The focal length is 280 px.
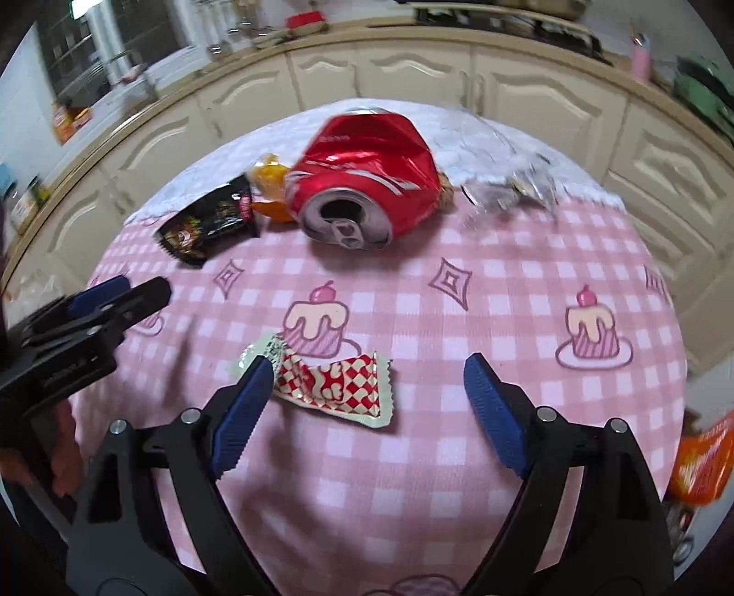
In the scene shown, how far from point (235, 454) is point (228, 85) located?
119.5cm

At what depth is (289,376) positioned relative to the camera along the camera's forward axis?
120 millimetres

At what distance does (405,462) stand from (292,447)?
0.165 ft

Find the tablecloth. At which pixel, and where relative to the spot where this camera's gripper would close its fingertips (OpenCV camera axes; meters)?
[458, 293], offset (0.046, -0.030, 0.015)

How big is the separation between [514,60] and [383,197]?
675mm

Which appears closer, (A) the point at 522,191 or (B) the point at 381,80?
(A) the point at 522,191

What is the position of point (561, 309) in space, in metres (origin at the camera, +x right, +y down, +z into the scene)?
(0.104, 0.015, 0.127)

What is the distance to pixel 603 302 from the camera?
12.4 centimetres

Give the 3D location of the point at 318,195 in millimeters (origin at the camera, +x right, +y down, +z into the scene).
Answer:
(-25, -43, 133)

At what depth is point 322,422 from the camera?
0.378 feet

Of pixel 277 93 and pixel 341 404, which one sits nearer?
pixel 341 404

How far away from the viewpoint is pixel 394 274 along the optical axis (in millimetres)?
158

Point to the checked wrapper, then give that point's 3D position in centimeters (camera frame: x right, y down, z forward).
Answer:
(337, 385), at (-1.4, 4.5, 11.6)

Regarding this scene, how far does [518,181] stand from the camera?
0.17m

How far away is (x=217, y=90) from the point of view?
0.77 meters

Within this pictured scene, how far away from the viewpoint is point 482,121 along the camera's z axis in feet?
0.86

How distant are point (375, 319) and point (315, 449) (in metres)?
0.07

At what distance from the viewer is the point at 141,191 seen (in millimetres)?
739

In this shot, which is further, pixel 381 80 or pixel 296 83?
pixel 296 83
